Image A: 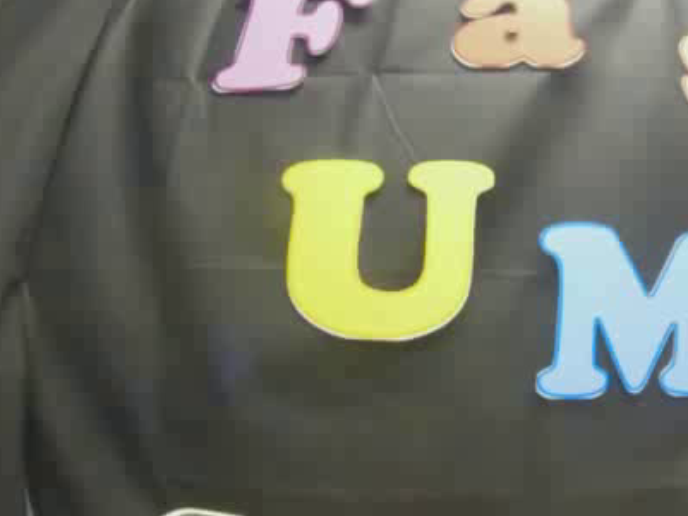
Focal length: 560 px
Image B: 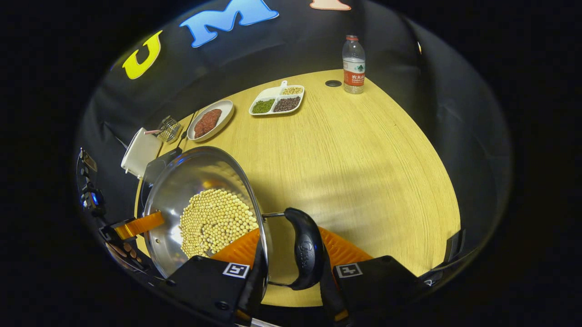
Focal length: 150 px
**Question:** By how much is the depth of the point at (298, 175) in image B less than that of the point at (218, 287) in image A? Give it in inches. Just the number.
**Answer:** 26.9

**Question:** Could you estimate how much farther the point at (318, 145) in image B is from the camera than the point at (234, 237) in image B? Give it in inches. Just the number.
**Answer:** 4.7

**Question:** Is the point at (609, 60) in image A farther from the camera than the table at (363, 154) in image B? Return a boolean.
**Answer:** true

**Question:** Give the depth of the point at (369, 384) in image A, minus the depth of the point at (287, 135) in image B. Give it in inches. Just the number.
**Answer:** 21.6

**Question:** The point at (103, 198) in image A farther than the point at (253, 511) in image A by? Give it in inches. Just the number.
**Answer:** 6.7

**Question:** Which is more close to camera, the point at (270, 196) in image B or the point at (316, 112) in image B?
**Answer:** point at (270, 196) in image B

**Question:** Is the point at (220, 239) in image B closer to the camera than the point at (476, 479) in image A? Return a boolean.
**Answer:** true

